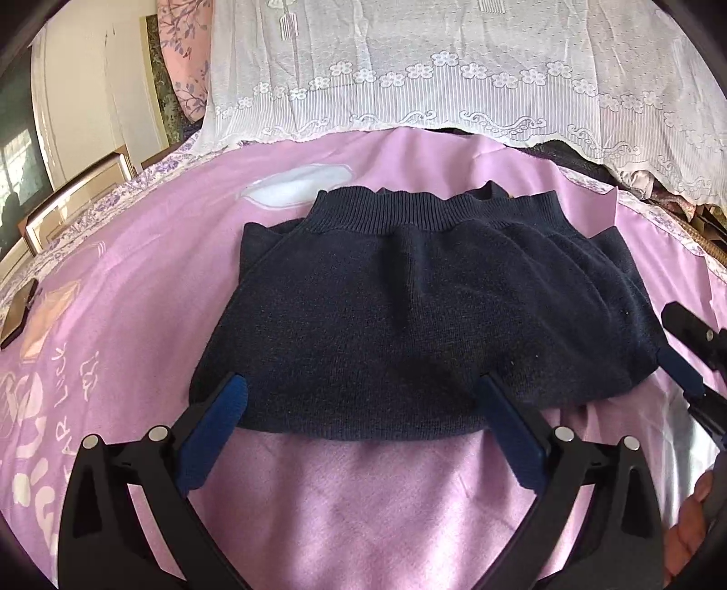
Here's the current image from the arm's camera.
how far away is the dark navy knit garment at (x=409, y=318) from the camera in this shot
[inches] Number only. 6.0
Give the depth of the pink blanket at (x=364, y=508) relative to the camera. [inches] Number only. 3.7
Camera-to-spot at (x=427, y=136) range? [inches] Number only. 16.4
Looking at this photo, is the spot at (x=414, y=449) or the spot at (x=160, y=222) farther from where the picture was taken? spot at (x=160, y=222)
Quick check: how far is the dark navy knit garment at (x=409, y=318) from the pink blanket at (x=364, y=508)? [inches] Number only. 4.0
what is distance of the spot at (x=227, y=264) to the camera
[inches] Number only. 8.5
